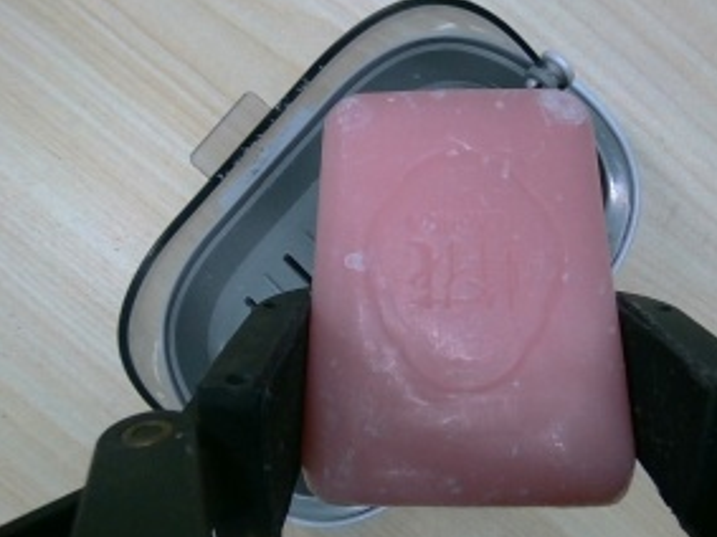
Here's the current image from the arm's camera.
the pink rectangular soap bar at 467,404 width, estimated (millimeters):
49
the pink rectangular soap bar at 467,404 distance from lens (millimeters):
84
